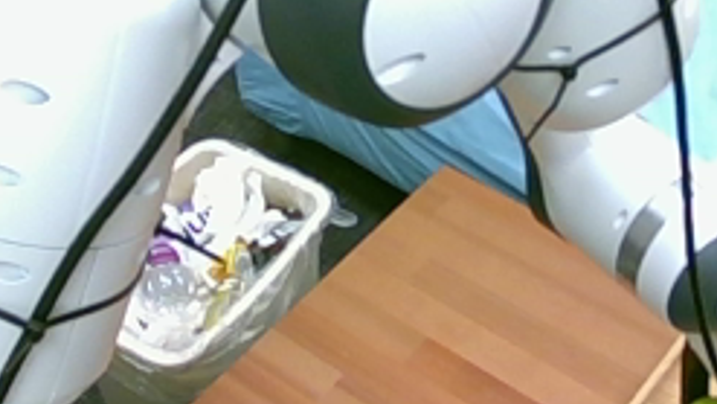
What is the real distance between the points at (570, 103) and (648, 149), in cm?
21.6
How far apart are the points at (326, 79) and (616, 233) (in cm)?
38.7
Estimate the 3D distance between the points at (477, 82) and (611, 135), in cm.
38.0
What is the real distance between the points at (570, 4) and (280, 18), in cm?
15.1
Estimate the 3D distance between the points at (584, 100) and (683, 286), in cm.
19.9
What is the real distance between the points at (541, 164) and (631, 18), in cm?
26.1
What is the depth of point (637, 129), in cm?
75.2
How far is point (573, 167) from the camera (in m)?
0.744
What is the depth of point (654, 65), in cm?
52.4
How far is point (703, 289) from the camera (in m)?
0.681
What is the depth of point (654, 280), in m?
0.700
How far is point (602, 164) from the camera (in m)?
0.737
